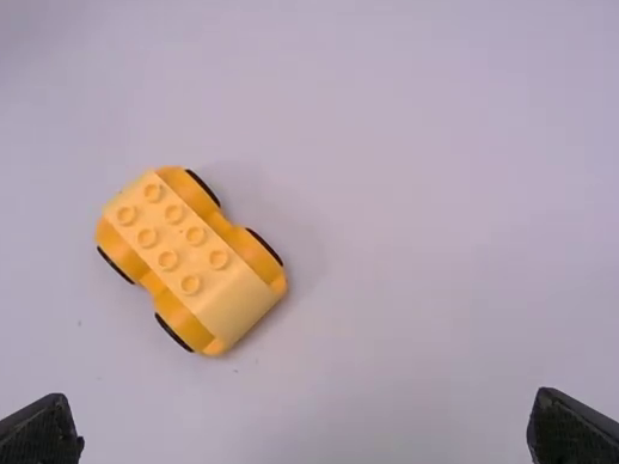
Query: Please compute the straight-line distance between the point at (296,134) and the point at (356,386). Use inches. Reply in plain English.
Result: It comes to 5.6 in.
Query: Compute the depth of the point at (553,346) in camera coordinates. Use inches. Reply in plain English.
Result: Roughly 8.6 in.
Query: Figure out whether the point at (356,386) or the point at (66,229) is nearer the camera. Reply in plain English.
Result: The point at (356,386) is closest.
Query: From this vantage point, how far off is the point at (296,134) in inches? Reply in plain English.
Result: It's about 10.7 in away.
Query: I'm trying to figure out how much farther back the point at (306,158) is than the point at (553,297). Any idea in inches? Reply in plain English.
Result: Something like 1.5 in.
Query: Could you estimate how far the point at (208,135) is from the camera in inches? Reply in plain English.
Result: It's roughly 10.8 in from the lens.
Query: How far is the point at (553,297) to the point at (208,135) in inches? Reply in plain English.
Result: Estimated: 8.0 in.
